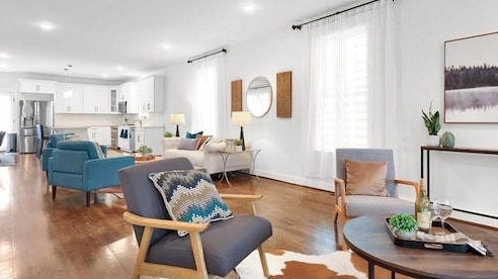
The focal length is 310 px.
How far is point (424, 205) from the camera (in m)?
1.830
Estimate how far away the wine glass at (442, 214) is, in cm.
179.9
